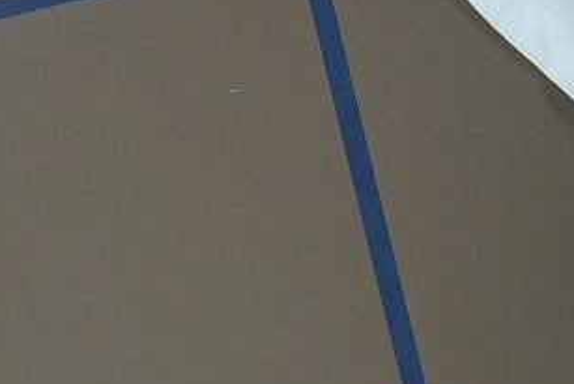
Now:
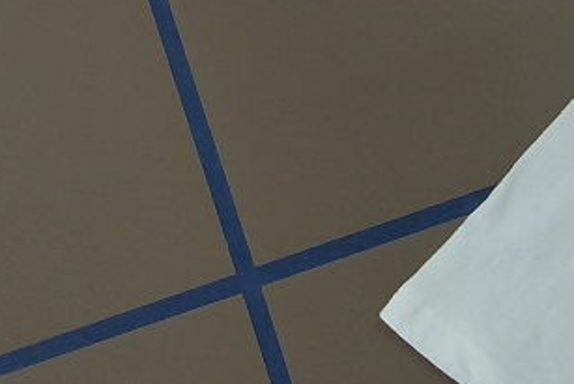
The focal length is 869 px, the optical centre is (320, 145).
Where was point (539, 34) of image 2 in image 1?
out of view
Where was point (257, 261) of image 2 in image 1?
out of view
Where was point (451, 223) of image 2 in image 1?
out of view
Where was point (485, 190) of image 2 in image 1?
out of view
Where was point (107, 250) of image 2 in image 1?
out of view
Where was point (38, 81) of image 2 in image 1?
out of view
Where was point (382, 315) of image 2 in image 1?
out of view
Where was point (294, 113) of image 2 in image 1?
out of view
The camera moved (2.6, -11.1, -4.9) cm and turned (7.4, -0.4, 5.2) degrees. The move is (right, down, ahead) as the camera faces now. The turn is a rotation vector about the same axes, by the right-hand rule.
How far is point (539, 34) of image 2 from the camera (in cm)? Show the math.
Same point in image 1: out of view, so can't triangulate
Depth by eye ≈ 45.1 cm
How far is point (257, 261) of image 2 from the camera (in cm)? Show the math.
Same point in image 1: out of view, so can't triangulate
Depth by eye ≈ 44.1 cm
